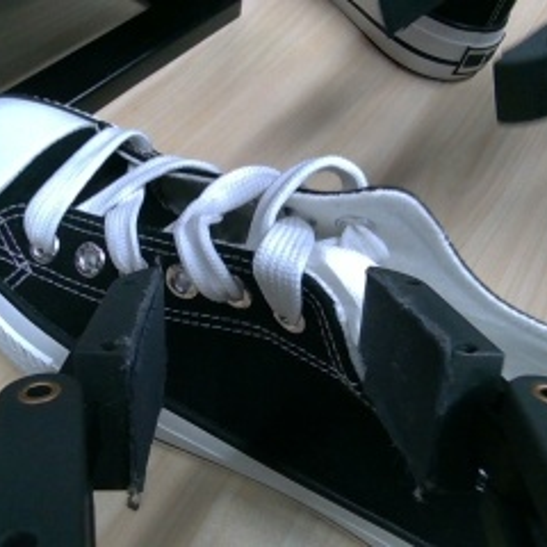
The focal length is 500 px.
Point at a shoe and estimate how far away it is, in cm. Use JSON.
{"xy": [55, 208], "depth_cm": 14.6}
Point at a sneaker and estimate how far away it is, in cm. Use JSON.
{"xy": [443, 46], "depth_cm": 27.8}
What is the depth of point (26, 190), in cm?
15.8
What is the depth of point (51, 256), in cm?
14.7
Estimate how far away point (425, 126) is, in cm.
27.0
